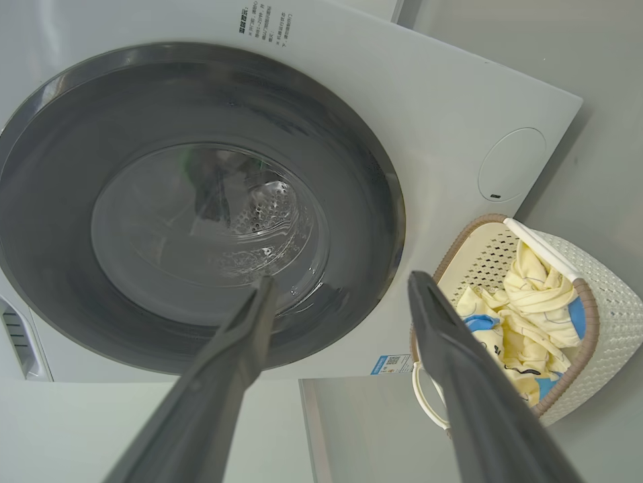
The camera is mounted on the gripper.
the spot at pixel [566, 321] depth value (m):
0.367
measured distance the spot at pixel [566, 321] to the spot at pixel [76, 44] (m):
0.573
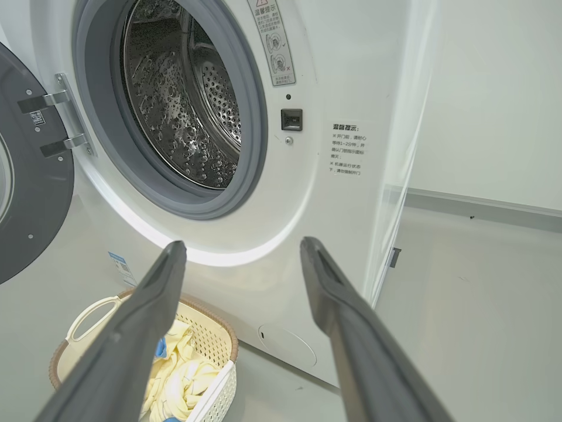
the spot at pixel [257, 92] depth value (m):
0.291
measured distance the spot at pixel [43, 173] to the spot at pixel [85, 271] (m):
0.479
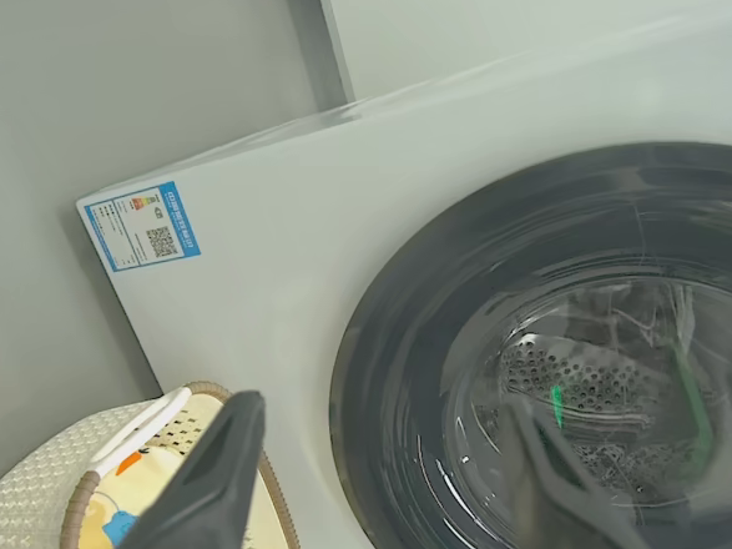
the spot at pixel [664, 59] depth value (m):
0.378
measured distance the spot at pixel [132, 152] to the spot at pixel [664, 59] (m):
0.542
